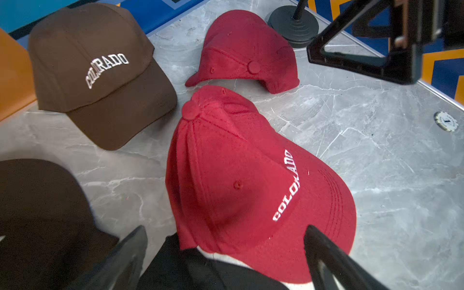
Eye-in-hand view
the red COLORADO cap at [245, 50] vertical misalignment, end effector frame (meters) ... 0.092 up
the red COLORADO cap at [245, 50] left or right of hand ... right
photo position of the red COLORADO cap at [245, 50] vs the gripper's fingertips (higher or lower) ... higher
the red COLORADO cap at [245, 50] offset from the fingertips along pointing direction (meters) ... 0.173
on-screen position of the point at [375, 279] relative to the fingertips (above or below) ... below
